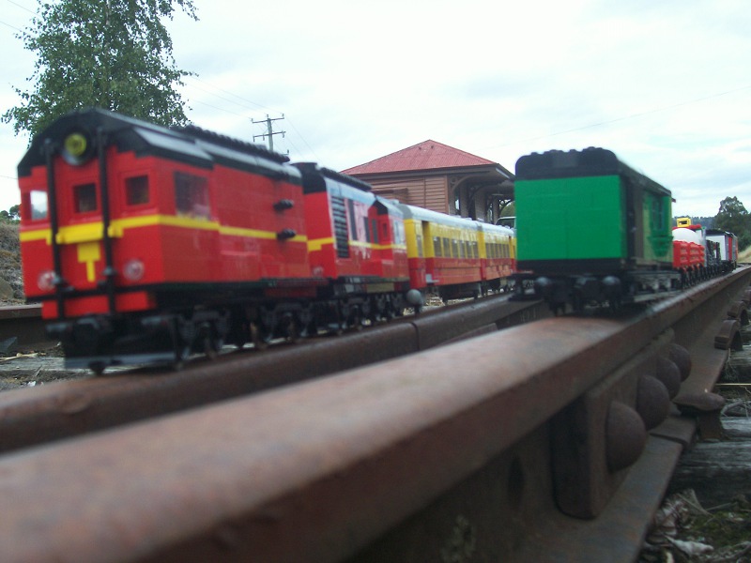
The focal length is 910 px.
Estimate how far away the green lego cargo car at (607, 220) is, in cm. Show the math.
Edge pixels: (591, 147), (591, 309)
Physical size ≈ 11.2 cm
Size in pixels = 309 − 147 = 162 px
Depth = focal length × physical size / size in pixels = 910 × 11.2 / 162 = 62.9 cm
